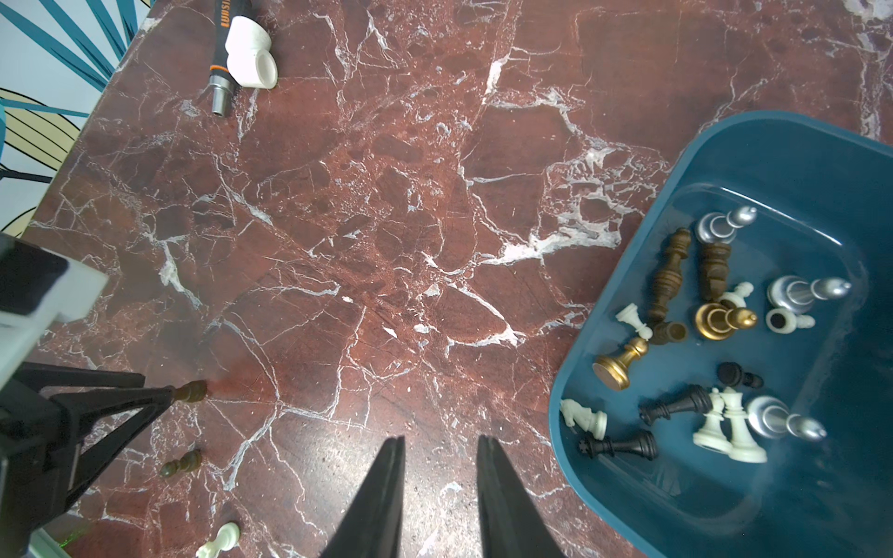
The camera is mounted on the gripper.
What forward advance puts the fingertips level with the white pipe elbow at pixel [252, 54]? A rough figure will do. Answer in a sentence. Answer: Ignoring sideways offset, the white pipe elbow at pixel [252, 54] is ahead of the fingertips along the gripper's pointing direction by 31 centimeters.
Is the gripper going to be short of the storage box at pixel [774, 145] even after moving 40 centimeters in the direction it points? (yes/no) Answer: no
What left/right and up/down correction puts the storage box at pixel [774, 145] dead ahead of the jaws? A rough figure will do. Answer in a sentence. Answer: The lateral and vertical move bringing the gripper in line with the storage box at pixel [774, 145] is 22 centimeters right and 7 centimeters up.
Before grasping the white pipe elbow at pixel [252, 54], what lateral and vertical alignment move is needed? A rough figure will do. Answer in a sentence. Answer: Along its own axes, the gripper should go toward the white pipe elbow at pixel [252, 54] by 19 centimeters left and 13 centimeters up.
